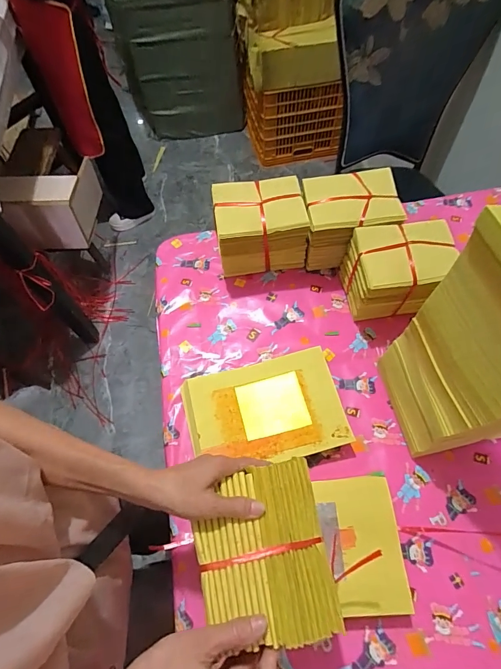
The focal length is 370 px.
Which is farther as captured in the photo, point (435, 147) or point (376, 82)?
point (435, 147)

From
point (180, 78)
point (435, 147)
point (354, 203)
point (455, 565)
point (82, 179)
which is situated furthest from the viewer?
point (180, 78)

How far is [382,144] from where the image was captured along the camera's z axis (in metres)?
1.276

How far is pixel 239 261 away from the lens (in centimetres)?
68.7

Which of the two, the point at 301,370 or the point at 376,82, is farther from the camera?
the point at 376,82

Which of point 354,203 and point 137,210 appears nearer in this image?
point 354,203

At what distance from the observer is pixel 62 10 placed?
113.1 cm

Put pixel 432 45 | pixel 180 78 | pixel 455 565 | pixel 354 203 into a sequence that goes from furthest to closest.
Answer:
pixel 180 78, pixel 432 45, pixel 354 203, pixel 455 565

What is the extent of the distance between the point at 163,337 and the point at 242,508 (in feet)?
1.207

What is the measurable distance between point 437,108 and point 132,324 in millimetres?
1340

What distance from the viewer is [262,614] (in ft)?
1.133

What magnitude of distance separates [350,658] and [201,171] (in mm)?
1932

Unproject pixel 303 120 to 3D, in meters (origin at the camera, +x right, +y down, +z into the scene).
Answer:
(0.245, -0.986, 1.685)

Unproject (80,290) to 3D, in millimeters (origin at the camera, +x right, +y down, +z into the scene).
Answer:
(-730, -188, 1573)

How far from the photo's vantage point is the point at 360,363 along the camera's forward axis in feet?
2.101

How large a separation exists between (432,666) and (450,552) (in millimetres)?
132

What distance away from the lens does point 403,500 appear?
53.9 centimetres

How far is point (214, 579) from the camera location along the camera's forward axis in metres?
0.369

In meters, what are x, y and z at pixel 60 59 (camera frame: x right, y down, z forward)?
(-0.653, -0.945, 1.258)

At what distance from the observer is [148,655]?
32.0 centimetres

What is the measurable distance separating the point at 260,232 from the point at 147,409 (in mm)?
987

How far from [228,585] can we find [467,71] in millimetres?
1401

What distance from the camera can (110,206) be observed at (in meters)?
1.746
